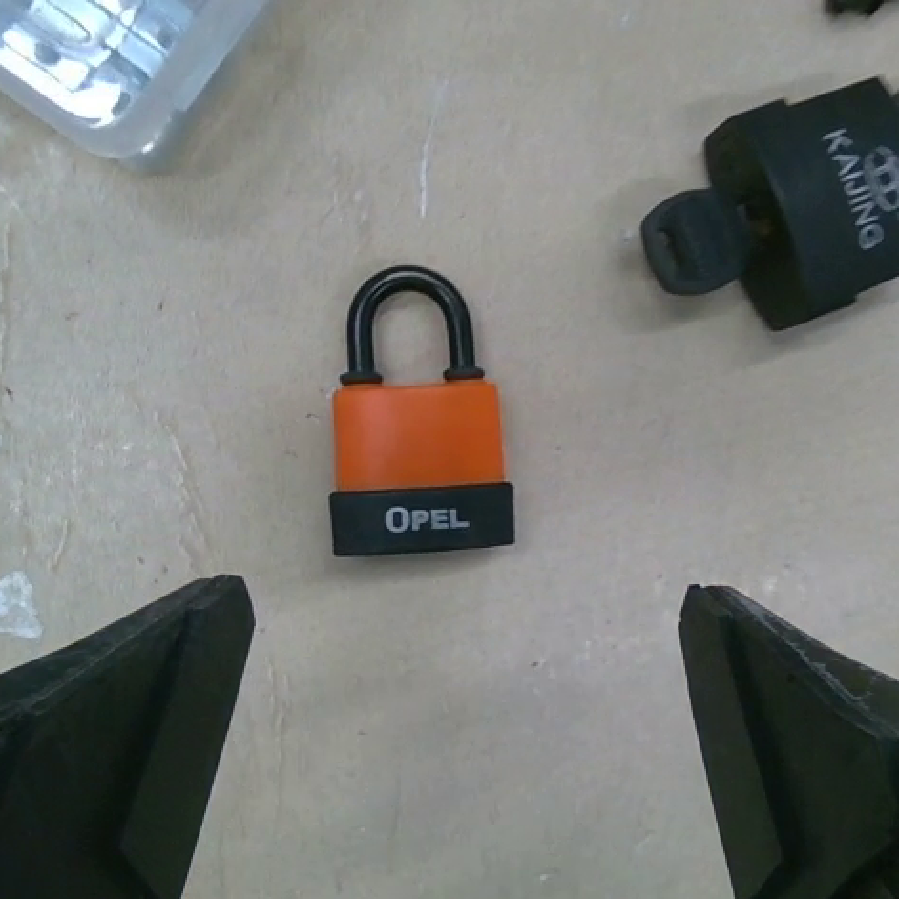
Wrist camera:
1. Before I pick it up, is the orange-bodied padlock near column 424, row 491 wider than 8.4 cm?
Nope.
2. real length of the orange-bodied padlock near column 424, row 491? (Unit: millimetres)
~72 mm.
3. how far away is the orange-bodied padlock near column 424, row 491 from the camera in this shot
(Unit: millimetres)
~200 mm.
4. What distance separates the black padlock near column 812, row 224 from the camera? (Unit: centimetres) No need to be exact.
~21 cm.
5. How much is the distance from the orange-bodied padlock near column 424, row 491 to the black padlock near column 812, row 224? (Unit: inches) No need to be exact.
~5 in.
